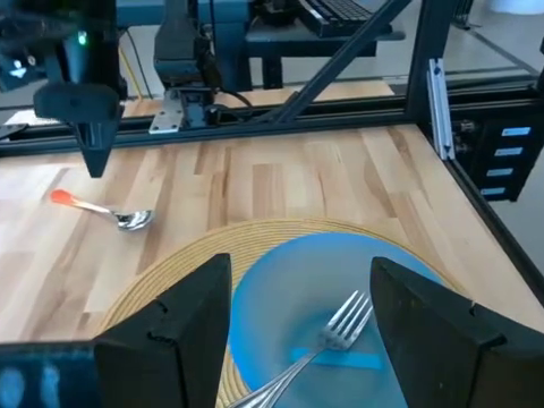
how far is the fork at 341,323 from the spoon at 130,218 in real life
(a) 28.5 cm (b) 61.1 cm (c) 130.9 cm
(a) 28.5 cm

how far is the point at 432,330 from the point at 304,108 in real life
(a) 27.5 cm (b) 54.7 cm
(b) 54.7 cm

how far is the point at 64,232 from the point at 462,331 in real life
(a) 339.6 cm (b) 94.3 cm (c) 179.0 cm (d) 49.7 cm
(d) 49.7 cm

how far is the point at 245,147 from the point at 128,181 in real life
(a) 18.4 cm (b) 3.8 cm (c) 6.5 cm (d) 10.9 cm
(a) 18.4 cm

For this image, determine the depth of the spoon at 130,218.
(a) 94.0 cm (b) 45.7 cm (c) 22.2 cm (d) 10.8 cm
(b) 45.7 cm

For this image, is the camera closer to the fork at 341,323 or not, when compared with the point at 432,330?
(a) No (b) Yes
(a) No

Which of these is closer to the viewer: the point at 462,331 or the point at 384,20?
(a) the point at 384,20 (b) the point at 462,331
(b) the point at 462,331

What's the camera's distance to the point at 304,108?
(a) 15.3 cm (b) 58.9 cm (c) 30.0 cm
(b) 58.9 cm

